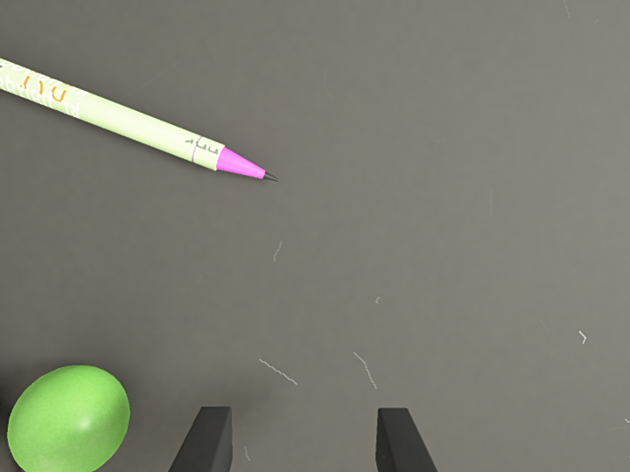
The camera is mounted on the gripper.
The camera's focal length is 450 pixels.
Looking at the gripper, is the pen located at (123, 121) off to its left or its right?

left

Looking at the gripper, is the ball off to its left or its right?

left

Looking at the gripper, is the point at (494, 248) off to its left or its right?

right

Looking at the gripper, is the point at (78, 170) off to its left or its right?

left

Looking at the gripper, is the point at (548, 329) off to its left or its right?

right

